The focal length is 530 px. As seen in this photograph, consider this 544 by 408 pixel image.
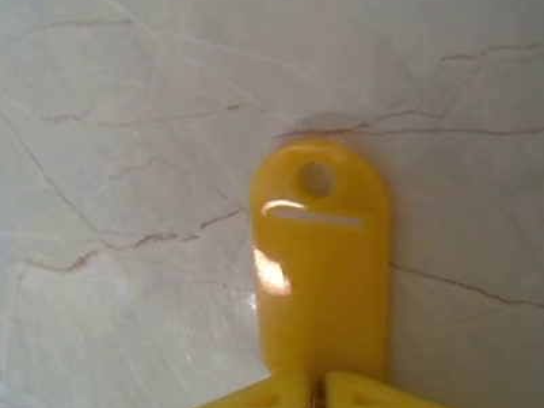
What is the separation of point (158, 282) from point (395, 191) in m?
0.054

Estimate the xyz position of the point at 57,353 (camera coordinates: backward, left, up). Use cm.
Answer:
(-13.3, 5.2, -3.6)

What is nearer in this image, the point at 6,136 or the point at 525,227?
the point at 525,227

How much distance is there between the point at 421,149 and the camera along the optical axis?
0.073 m

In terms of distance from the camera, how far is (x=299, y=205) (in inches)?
3.23

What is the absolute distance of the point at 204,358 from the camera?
108 millimetres

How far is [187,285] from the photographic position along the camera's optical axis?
104mm

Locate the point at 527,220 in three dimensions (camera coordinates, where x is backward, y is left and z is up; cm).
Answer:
(-6.9, -3.4, -0.2)

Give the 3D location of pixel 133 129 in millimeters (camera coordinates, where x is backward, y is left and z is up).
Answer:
(-98, 25, 13)

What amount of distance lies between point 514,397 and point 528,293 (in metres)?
0.018

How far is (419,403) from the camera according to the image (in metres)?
0.076

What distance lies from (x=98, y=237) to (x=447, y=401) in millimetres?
74

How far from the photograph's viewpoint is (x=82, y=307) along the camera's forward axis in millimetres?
122

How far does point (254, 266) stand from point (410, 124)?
37 mm

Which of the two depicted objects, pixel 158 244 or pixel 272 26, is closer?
pixel 272 26

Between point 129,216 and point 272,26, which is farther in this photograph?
point 129,216

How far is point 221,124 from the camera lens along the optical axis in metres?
0.088

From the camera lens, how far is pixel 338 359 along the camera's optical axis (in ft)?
0.292

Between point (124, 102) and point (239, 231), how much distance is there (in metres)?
0.031

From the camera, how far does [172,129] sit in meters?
0.093
